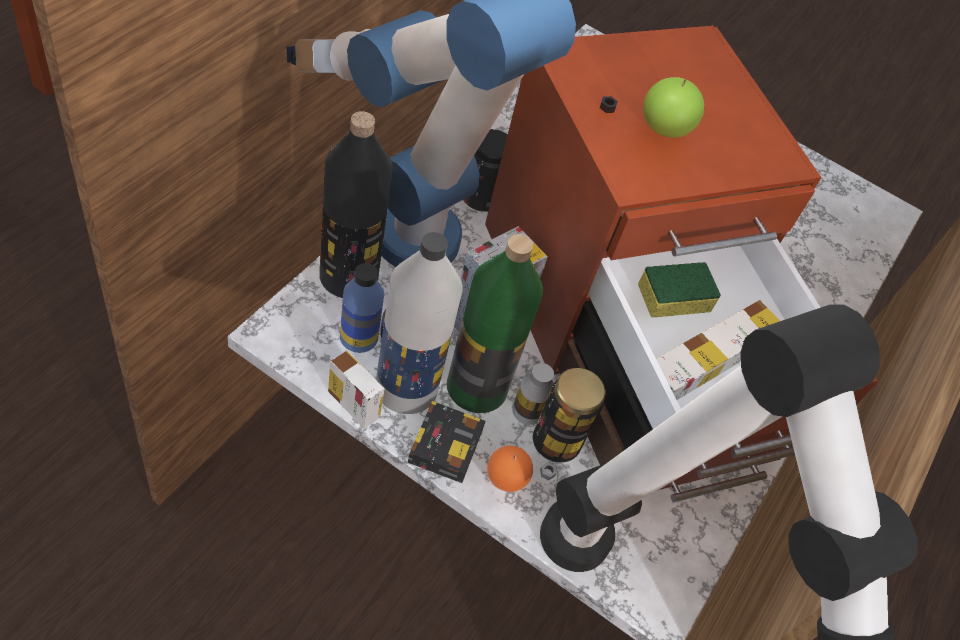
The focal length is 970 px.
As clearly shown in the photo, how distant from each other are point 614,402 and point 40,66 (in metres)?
2.104

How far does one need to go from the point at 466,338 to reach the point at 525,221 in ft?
0.792

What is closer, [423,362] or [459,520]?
[423,362]

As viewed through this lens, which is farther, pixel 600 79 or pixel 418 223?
pixel 418 223

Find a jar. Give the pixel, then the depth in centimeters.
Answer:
(569, 414), 122.1 centimeters

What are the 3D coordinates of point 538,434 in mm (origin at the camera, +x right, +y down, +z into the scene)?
(79, 154, 1300)

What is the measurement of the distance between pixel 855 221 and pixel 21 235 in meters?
1.948

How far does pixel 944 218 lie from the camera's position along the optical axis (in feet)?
9.970

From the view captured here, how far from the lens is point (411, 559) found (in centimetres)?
209.1

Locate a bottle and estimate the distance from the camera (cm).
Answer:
(361, 310), 129.2 cm

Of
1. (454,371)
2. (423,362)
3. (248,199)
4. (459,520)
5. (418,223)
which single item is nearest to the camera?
(423,362)

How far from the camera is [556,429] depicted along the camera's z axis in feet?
4.113

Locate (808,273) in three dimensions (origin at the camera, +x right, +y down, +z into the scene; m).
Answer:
(0.547, -0.077, 1.611)

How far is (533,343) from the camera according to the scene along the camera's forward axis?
56.37 inches

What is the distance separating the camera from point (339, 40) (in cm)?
139.4

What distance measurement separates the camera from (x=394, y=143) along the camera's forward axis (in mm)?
2054

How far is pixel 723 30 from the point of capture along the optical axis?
3443 mm

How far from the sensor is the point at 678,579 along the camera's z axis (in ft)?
4.091

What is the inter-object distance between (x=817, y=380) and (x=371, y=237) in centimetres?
74.4
